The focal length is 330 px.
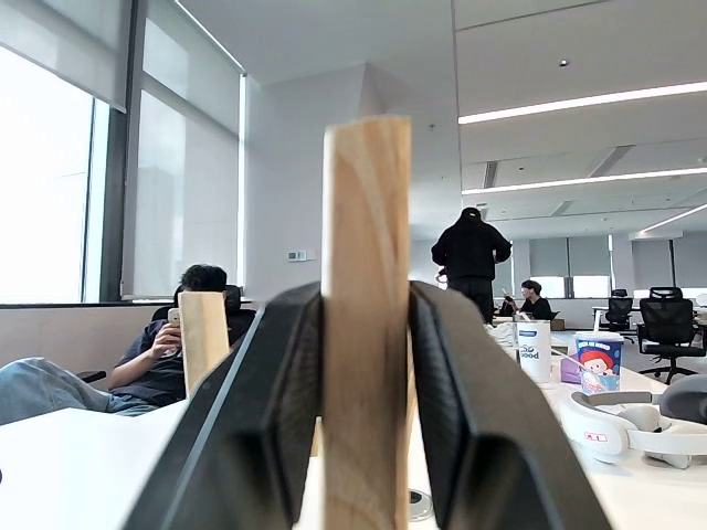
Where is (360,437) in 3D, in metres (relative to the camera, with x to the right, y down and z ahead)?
(0.000, 0.039, 0.084)

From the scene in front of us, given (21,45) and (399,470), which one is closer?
(399,470)

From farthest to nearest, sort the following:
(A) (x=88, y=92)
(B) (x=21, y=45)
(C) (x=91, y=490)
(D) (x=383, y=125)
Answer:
(A) (x=88, y=92) > (B) (x=21, y=45) > (C) (x=91, y=490) > (D) (x=383, y=125)

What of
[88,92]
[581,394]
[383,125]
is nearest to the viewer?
[383,125]

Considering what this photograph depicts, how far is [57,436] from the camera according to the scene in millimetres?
561

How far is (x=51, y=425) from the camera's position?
2.010 feet

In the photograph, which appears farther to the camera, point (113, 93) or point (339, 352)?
point (113, 93)

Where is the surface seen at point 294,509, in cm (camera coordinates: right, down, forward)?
(-1.3, 4.5, 6.6)

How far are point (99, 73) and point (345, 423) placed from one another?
257.2 cm

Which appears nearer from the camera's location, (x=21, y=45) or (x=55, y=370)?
(x=55, y=370)

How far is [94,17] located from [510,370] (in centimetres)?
271.5

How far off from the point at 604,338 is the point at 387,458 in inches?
33.09

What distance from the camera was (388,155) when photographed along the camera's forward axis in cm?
8.2

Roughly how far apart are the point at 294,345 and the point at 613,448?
551 millimetres

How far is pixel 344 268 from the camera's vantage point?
0.273ft

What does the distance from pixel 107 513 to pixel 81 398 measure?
945 mm

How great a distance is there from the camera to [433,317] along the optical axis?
0.233 feet

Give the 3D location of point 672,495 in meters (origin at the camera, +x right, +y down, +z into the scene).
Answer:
(0.357, 0.247, 0.374)

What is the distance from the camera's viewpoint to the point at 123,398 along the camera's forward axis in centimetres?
125.7

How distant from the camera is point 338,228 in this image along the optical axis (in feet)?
0.27

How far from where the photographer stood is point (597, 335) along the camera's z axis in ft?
2.48

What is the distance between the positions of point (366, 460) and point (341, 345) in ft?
0.10

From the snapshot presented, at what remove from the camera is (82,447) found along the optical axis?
52.2 cm
